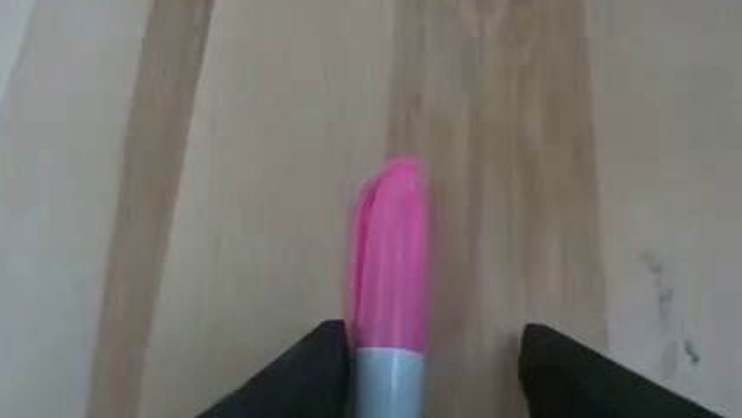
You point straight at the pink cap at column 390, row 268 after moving 8 mm to the left and 15 mm up.
